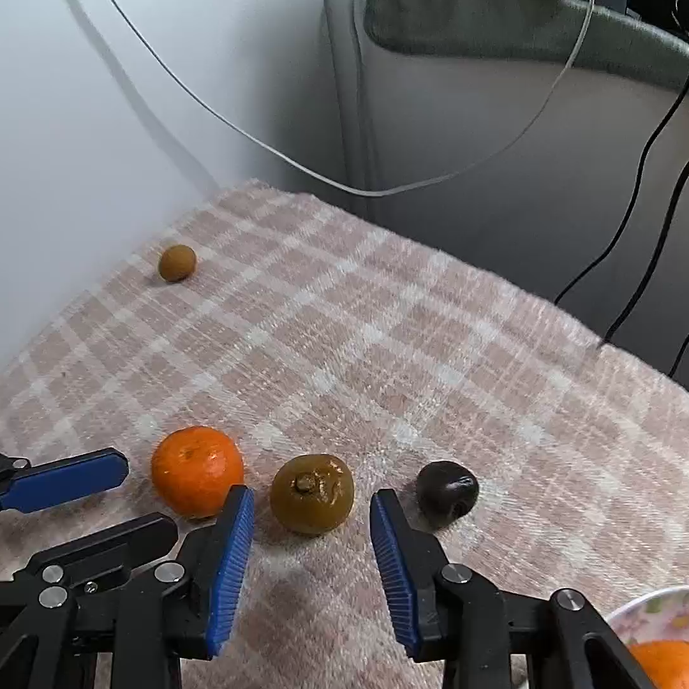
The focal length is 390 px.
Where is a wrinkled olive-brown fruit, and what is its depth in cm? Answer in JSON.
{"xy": [313, 487], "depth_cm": 13.9}
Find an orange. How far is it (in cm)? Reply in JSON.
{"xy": [196, 464], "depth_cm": 14.5}
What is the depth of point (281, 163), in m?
0.35
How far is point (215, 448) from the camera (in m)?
0.15
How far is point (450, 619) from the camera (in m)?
0.07
